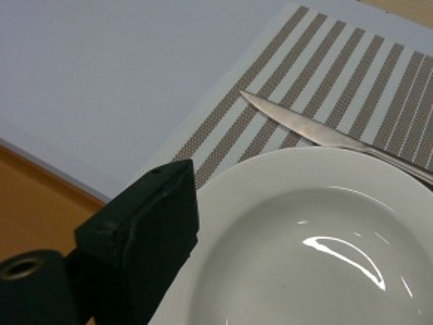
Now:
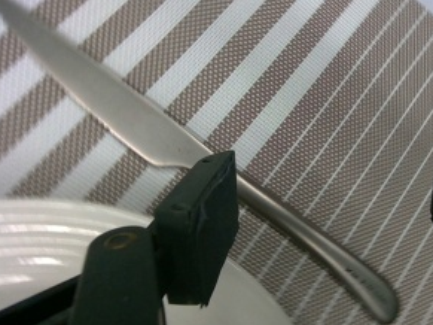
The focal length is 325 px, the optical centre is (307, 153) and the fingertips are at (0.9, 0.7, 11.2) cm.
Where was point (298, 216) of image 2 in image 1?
[410, 165]
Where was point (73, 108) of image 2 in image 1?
[282, 130]
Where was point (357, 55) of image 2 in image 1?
[409, 86]
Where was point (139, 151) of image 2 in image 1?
[319, 142]
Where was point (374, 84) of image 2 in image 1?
[423, 97]
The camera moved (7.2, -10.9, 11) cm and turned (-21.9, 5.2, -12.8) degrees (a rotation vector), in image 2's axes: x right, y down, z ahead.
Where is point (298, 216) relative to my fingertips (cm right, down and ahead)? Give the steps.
Same point in image 1: (410, 165)
Lens distortion: small
Without the rotation = (410, 165) rotated by (21.9, -5.2, 12.8) degrees = (391, 59)
Shift in y = 59 - 216 = -157 px
Pixels from centre = 59 - 153 = -94 px
Depth = (focal length * move down - pixels from centre * move ahead) / shift = (325 * (-10.9) - (-94) * 11) / (-157) = (-3542.5 - (-1034)) / (-157) = -2508.5 / (-157) = 16.0 cm
Right of the camera = (x - centre x) * depth / focal length = (298 - 307) * 16.0 / 325 = -0.4 cm
Down from the camera = (y - centre y) * depth / focal length = (216 - 153) * 16.0 / 325 = 3.1 cm
Offset = (right, down, depth) - fingertips = (-0.4, 3.1, 16.0) - (0.9, 0.7, 11.2) = (-1.3, 2.4, 4.8) cm
Would the fingertips close on that exact spot? no
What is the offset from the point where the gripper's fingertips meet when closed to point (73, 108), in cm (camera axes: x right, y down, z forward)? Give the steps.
Same point in image 1: (282, 130)
Lens distortion: small
Without the rotation = (282, 130) rotated by (21.9, -5.2, 12.8) degrees = (269, -15)
Shift in x = 269 - 73 = 196 px
Pixels from centre = 269 - 307 = -38 px
Depth = (focal length * move right - pixels from centre * move ahead) / shift = (325 * 7.2 - (-38) * 11) / 196 = (2340 - (-418)) / 196 = 2758 / 196 = 14.1 cm
Right of the camera ≈ -10.3 cm
Down from the camera ≈ -2.0 cm
Offset = (right, down, depth) - fingertips = (-10.3, -2.0, 14.1) - (0.9, 0.7, 11.2) = (-11.2, -2.7, 2.9) cm
Would the fingertips close on that exact spot? no
